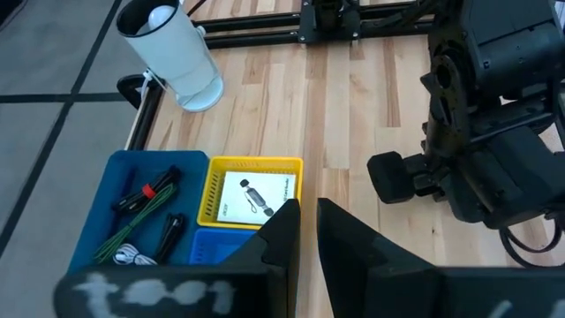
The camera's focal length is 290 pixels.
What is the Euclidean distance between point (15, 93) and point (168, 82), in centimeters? 233.5 cm
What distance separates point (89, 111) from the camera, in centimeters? 183.5 cm
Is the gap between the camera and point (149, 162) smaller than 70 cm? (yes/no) Yes
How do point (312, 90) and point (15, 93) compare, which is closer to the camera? Point (312, 90)
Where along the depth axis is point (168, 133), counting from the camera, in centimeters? 57.8 cm
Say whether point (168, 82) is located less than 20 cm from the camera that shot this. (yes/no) No
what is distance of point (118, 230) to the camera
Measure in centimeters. 49.8 cm
